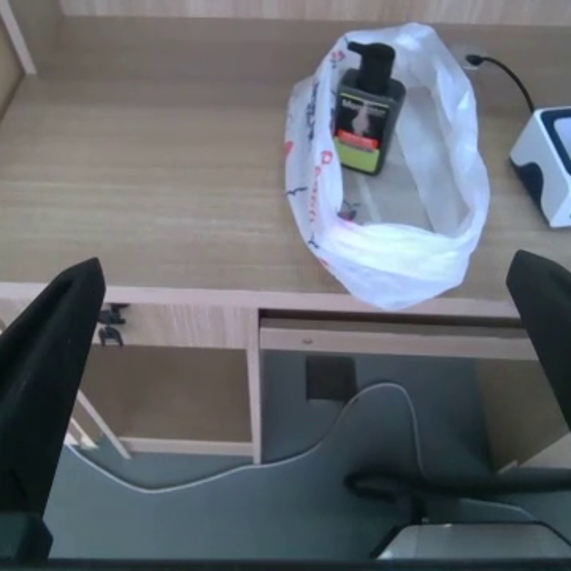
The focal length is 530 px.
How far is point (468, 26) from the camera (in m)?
0.71
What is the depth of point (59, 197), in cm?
53.9
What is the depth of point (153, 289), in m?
0.47
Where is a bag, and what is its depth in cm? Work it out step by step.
Position in the image: (402, 205)
Endpoints: (285, 185), (478, 153)
Apparent size = √((478 − 285)² + (185 − 153)²) = 196 px
Physical size ≈ 18.2 cm
Distance = focal length × physical size / apparent size = 530 × 18.2 / 196 = 49.2 cm
